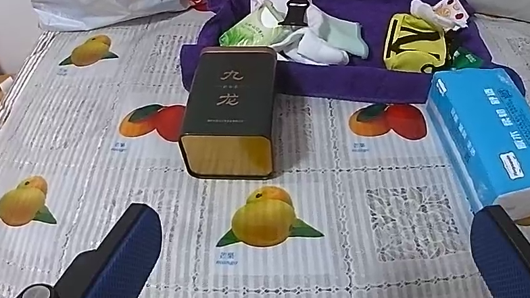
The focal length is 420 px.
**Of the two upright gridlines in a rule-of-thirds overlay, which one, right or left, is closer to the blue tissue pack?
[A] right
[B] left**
A

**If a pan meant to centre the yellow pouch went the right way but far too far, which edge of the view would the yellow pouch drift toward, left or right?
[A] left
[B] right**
A

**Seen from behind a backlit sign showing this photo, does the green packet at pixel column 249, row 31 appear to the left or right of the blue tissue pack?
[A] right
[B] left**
A

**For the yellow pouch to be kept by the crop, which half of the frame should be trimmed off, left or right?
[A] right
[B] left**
B

